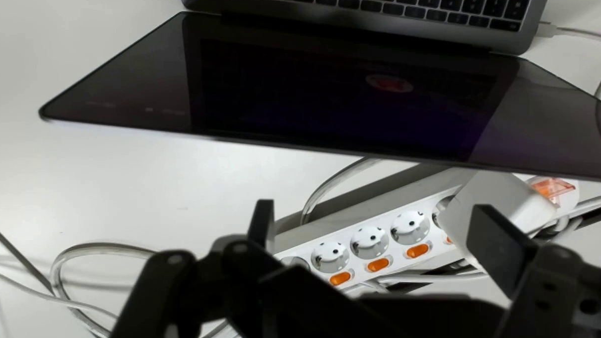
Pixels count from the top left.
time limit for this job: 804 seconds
Operator: Compare the depth of point (157, 45) and the spot at (334, 104); which is closer to the camera?
Robot: The spot at (334, 104).
Operator: Estimate the real-world distance between point (145, 152) and the spot at (334, 104). Round it.
Robot: Approx. 25 centimetres.
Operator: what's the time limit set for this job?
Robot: 804 seconds
Operator: Hey, which is nearer the camera, point (542, 151) or point (145, 152)?
Robot: Point (542, 151).
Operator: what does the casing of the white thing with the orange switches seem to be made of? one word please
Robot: plastic
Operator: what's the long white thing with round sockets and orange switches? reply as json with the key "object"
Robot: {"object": "power strip"}
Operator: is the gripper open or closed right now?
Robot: it's open
Operator: How far would I have to move to get from point (546, 10) to point (157, 45) in a straight line? Round it.
Robot: Approx. 32 centimetres.
